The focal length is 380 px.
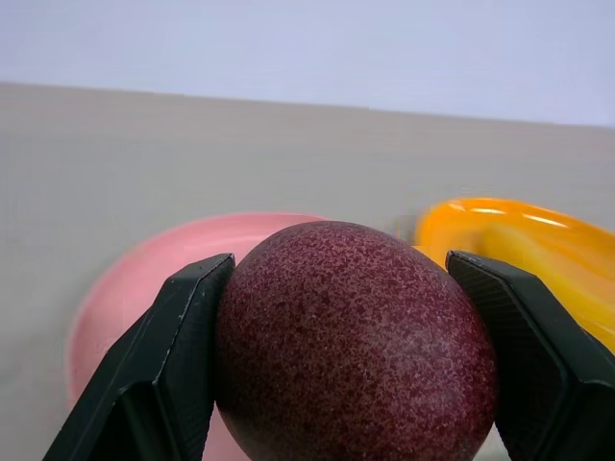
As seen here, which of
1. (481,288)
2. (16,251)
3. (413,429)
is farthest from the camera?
(16,251)

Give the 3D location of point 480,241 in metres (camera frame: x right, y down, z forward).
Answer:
(0.139, 0.007, 0.303)

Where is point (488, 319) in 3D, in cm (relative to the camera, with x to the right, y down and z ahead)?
(3.8, 1.8, 7.9)

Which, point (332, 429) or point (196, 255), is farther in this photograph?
point (196, 255)

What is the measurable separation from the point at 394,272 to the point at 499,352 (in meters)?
0.026

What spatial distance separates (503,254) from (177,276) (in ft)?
0.856

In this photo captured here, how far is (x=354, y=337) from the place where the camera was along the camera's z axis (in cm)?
6.5

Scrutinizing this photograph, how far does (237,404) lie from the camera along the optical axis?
7.2cm

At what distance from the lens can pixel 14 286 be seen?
0.695 feet

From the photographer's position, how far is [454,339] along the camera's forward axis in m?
0.068

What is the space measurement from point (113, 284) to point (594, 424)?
21.3cm

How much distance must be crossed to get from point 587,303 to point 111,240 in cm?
30.8

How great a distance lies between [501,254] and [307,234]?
0.796 ft

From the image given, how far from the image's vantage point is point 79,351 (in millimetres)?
164

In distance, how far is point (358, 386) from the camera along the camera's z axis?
0.203 feet

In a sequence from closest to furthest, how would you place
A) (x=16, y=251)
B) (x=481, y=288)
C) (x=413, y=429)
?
(x=413, y=429) → (x=481, y=288) → (x=16, y=251)

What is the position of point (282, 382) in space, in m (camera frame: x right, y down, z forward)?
(-0.005, 0.026, 0.066)

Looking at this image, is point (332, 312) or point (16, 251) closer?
point (332, 312)

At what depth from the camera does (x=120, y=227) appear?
27.4cm

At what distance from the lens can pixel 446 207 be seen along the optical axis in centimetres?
32.3

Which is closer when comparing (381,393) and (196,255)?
(381,393)

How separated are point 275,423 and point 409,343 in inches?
1.08

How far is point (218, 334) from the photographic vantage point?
0.256 feet
